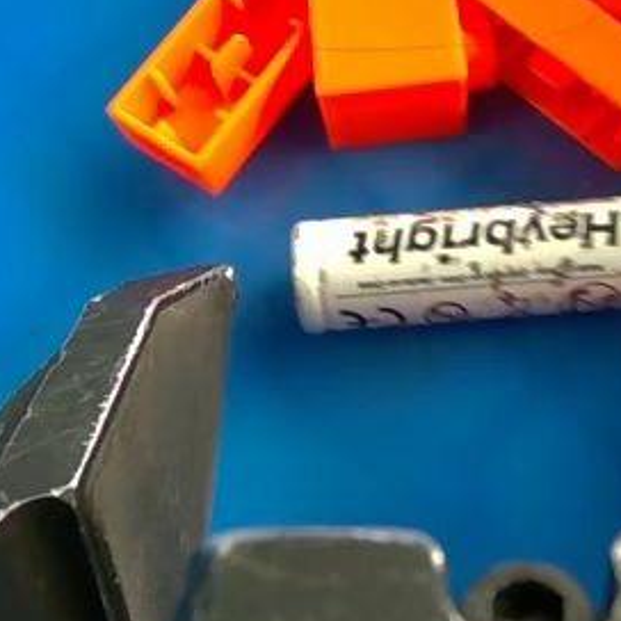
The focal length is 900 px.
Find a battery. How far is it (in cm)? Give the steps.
Position in the image: (610, 252)
Endpoints: (489, 208), (497, 315)
Apparent size = √((497 − 489)² + (315 − 208)²) = 107 px
True size ≈ 1.4 cm
Distance = focal length × true size ÷ apparent size = 900 × 1.4 ÷ 107 = 11.8 cm
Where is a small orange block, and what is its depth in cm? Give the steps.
Position in the image: (227, 74)
Endpoints: (179, 23), (284, 110)
Apparent size = √((284 − 179)² + (110 − 23)²) = 136 px
True size ≈ 1.9 cm
Distance = focal length × true size ÷ apparent size = 900 × 1.9 ÷ 136 = 12.6 cm
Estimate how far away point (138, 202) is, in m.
0.128
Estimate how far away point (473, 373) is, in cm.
11.9
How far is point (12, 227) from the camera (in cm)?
12.6
